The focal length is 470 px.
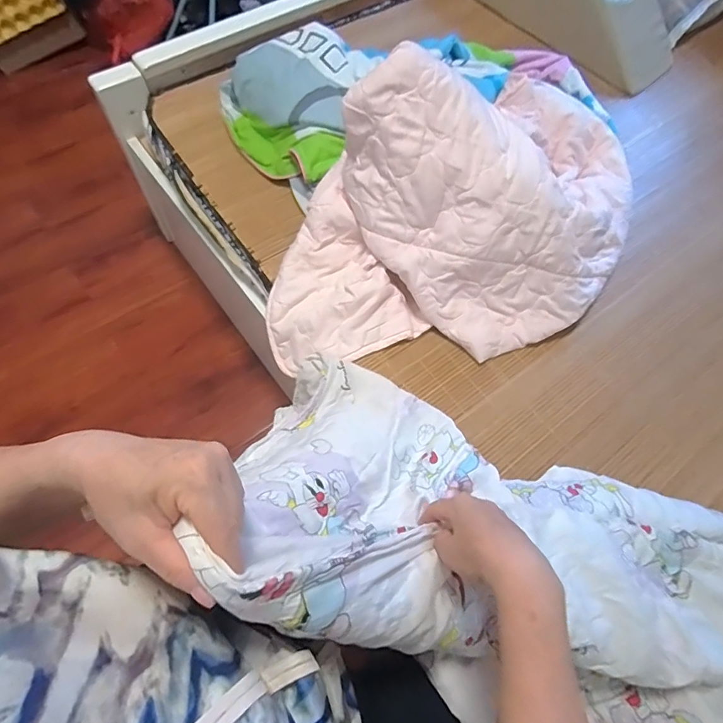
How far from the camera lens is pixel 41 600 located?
10.90 inches

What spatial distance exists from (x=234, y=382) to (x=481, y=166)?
2.657 feet

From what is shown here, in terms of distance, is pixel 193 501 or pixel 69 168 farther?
pixel 69 168

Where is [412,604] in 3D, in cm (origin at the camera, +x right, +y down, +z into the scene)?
(4.4, 20.8, 40.3)

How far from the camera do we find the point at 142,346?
124.9 cm

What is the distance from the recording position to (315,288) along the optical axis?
2.726 ft

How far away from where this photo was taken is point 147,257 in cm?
132.7

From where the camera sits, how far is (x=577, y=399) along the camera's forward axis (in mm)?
797

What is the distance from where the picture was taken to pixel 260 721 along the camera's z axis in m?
0.29

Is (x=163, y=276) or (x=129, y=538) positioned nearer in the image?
(x=129, y=538)

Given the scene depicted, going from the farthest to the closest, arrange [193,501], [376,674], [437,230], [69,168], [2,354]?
[69,168] → [2,354] → [437,230] → [376,674] → [193,501]

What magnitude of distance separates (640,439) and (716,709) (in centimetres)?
36.0

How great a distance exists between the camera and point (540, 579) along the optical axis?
34.7 cm

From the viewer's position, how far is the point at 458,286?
2.570ft

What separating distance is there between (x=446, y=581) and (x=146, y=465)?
0.31 metres

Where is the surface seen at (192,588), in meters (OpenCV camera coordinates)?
(-0.100, 0.134, 0.278)

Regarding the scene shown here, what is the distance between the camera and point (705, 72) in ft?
3.82

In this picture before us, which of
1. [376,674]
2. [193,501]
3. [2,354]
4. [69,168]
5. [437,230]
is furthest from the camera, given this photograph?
[69,168]

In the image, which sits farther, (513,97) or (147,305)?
(147,305)

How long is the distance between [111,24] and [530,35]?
1.35 metres

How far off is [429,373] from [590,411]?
27.8 cm

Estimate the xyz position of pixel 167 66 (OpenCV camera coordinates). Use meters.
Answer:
(-0.412, -0.626, 0.995)

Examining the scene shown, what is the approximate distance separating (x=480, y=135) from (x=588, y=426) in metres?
0.49
